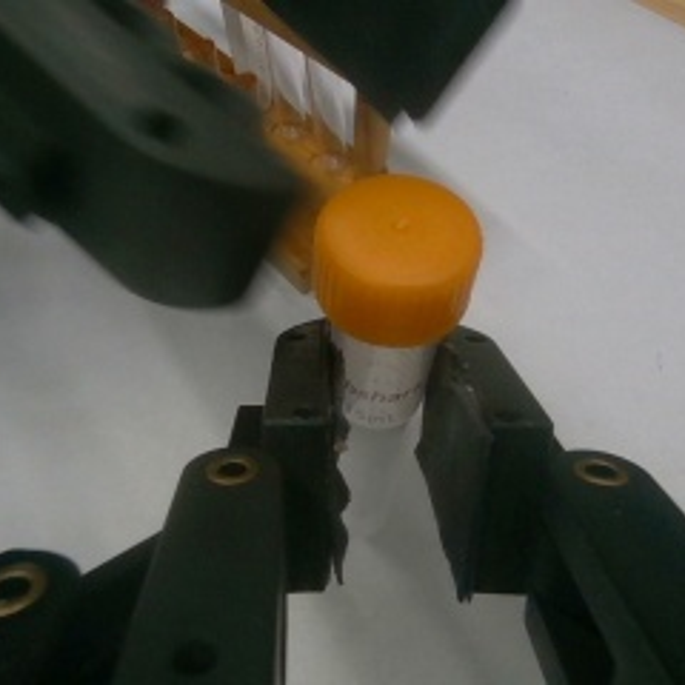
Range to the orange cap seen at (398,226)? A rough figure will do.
6 centimetres.
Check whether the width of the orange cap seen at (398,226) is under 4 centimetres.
Yes.
